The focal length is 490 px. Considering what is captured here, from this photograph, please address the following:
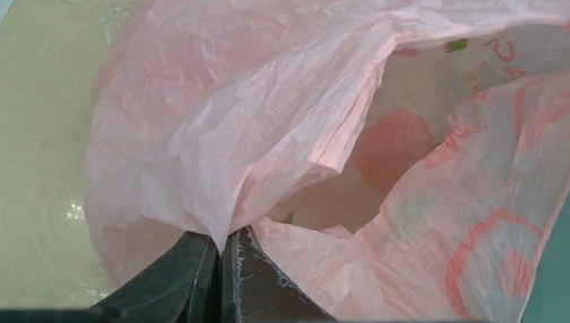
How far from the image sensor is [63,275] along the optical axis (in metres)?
0.315

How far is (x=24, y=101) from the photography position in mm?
336

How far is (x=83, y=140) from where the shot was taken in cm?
33.9

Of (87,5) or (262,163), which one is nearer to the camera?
(262,163)

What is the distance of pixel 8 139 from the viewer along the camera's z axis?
1.074ft

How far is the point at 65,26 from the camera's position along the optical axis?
0.356 meters

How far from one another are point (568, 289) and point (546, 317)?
0.101 ft

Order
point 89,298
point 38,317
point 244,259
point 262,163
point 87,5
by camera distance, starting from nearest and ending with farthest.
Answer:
1. point 38,317
2. point 244,259
3. point 262,163
4. point 89,298
5. point 87,5

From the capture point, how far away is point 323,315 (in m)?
0.076

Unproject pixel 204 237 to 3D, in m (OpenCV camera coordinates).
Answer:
(-0.019, 0.018, 0.116)

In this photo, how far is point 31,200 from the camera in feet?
1.054

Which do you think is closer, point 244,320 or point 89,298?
point 244,320

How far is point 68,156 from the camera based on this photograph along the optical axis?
13.15 inches

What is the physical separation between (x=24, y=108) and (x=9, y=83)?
0.022m

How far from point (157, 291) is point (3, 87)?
12.54 inches

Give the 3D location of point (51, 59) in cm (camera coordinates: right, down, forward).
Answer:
(-17.4, -7.6, 34.8)

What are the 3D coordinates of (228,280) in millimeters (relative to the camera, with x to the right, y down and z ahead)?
(-11, 23, 94)

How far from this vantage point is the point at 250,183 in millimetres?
124

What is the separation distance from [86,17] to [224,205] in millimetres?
306

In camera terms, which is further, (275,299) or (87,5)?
(87,5)

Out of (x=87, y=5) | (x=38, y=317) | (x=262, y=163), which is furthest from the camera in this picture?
(x=87, y=5)

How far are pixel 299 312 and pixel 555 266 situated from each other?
1.278ft
